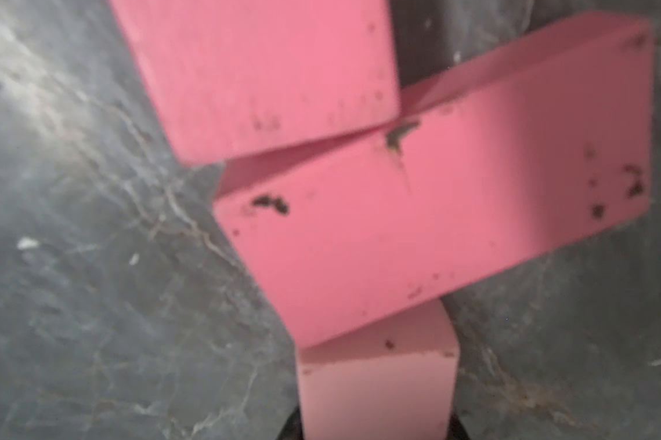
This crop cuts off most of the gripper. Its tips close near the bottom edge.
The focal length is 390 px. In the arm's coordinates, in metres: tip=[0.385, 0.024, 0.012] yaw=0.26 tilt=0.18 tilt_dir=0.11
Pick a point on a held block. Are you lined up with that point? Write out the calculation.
Held block: pixel (376, 404)
Where the gripper would land: (379, 432)
Gap right in the picture ≈ -0.003 m
Gap up in the picture ≈ 0.026 m
Picture right, in the arm's axes = (cos(yaw), sin(yaw)) = (cos(0.26), sin(0.26)) = (0.966, 0.257)
Picture up, in the arm's axes = (-sin(yaw), cos(yaw)) = (-0.257, 0.966)
Move = gap right × picture right + gap up × picture up = -0.003 × (0.966, 0.257) + 0.026 × (-0.257, 0.966) = (-0.010, 0.024) m
New position = tip + move = (0.385, 0.024) + (-0.010, 0.024) = (0.375, 0.048) m
Length of the move = √((-0.010)² + 0.024²) = 0.026 m
Lined up (within 0.02 m)? 0.026 ≥ 0.02, so no
